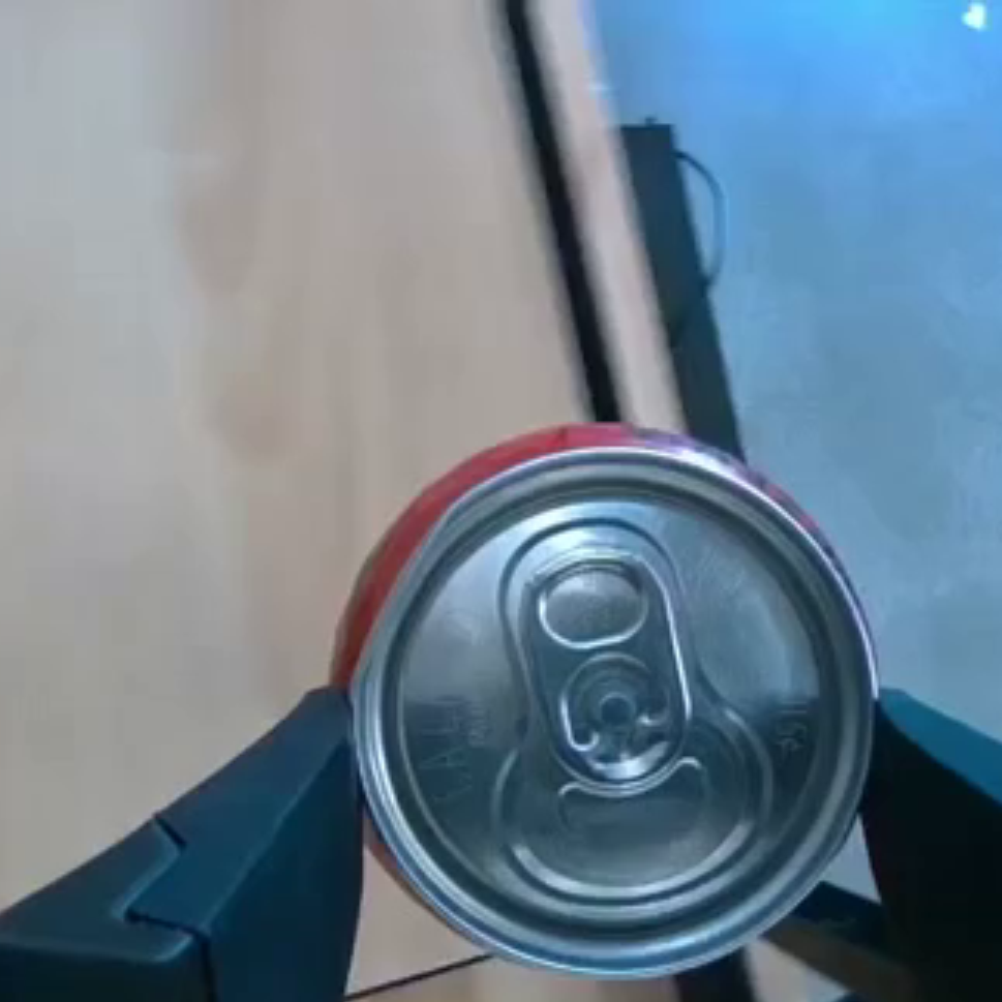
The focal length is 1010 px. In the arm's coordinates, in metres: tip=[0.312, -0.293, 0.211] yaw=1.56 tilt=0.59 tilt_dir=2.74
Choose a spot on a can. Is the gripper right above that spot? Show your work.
Can: pixel (606, 671)
Where the gripper would land: (636, 732)
Gap right in the image ≈ -0.005 m
Gap up in the image ≈ 0.006 m
Image right, in the arm's axes = (cos(yaw), sin(yaw)) = (cos(1.56), sin(1.56)) = (0.011, 1.000)
Image up, in the arm's axes = (-sin(yaw), cos(yaw)) = (-1.000, 0.011)
Move = gap right × image right + gap up × image up = -0.005 × (0.011, 1.000) + 0.006 × (-1.000, 0.011) = (-0.006, -0.005) m
Target = tip + move = (0.312, -0.293) + (-0.006, -0.005) = (0.306, -0.298) m
Distance to move = √((-0.006)² + (-0.005)²) = 0.008 m
Lined up (within 0.02 m)? 0.008 < 0.02, so yes
